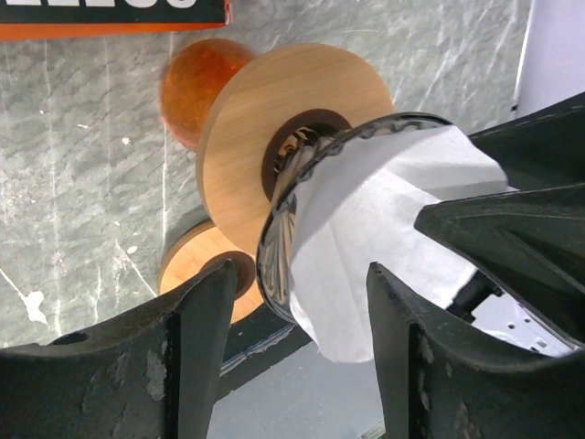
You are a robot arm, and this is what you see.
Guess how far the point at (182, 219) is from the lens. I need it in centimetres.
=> 35 centimetres
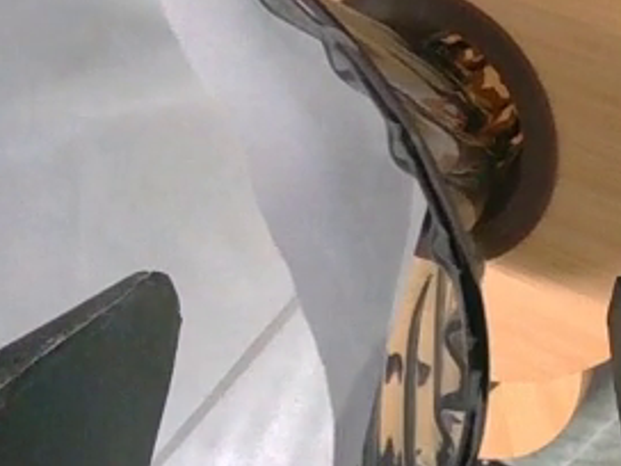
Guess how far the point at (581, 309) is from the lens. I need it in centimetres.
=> 19 centimetres
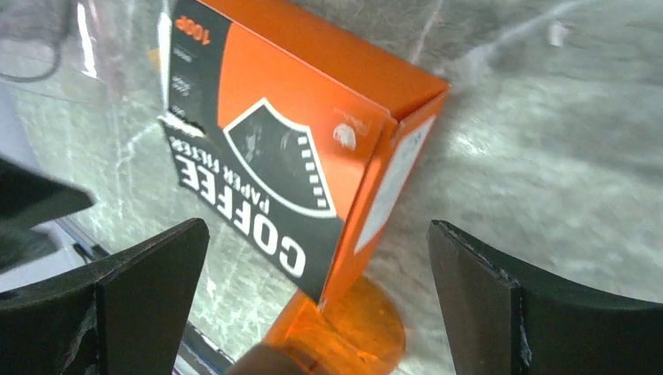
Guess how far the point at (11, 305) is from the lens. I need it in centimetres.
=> 7 centimetres
